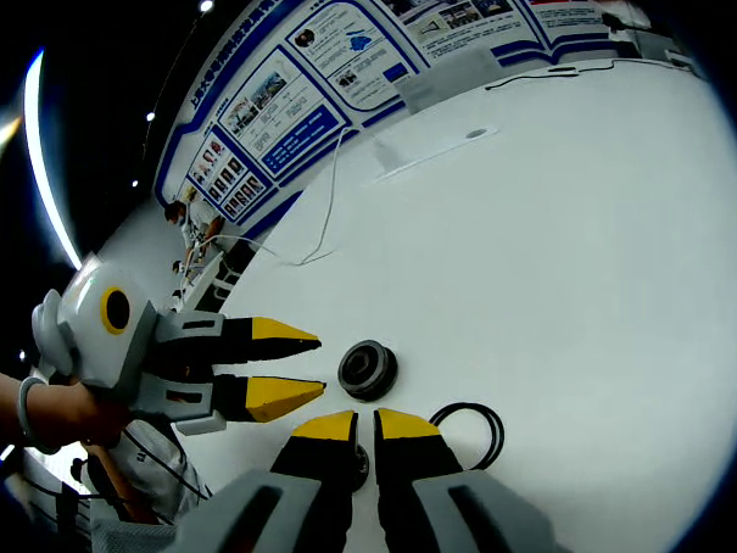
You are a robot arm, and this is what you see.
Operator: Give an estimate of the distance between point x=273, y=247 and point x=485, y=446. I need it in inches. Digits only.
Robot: 26.4
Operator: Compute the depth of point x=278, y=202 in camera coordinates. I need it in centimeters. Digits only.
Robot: 295.3
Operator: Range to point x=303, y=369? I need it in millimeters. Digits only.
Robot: 243
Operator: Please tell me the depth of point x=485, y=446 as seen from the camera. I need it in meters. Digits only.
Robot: 0.105
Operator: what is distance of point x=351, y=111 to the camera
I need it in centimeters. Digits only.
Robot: 191.5
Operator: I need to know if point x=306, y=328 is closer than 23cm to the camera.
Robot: no
